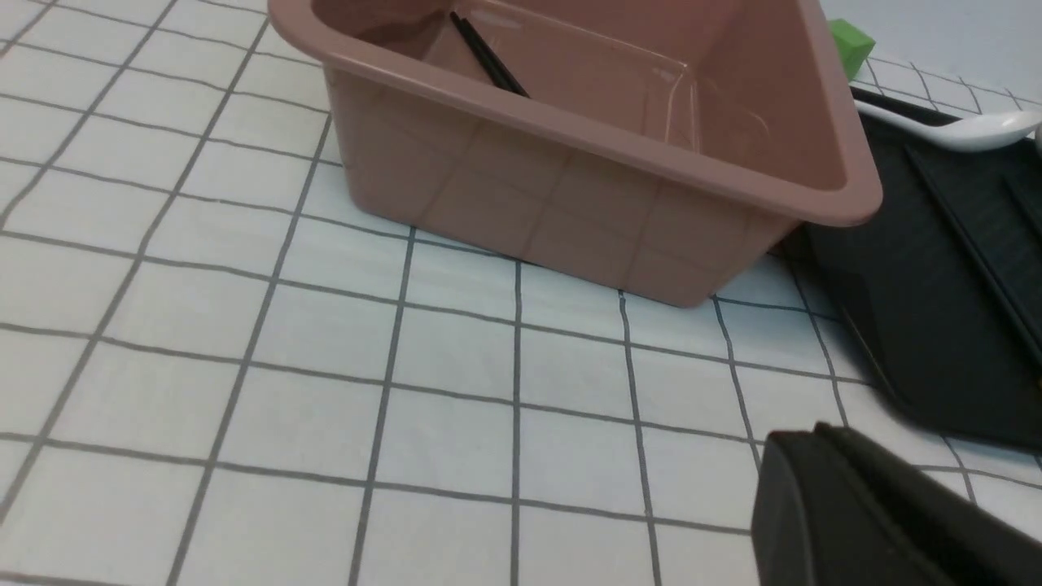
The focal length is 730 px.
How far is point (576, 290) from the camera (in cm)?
32.4
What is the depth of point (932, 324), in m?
0.359
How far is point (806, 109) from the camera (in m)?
0.331
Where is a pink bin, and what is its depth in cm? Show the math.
Position in the image: (587, 203)
Endpoints: (341, 153), (871, 153)
Span in the image = 871 − 341 = 530 px
Real span ≈ 20.8 cm
Depth = focal length × real span ÷ span in the image = 730 × 20.8 ÷ 530 = 28.6 cm
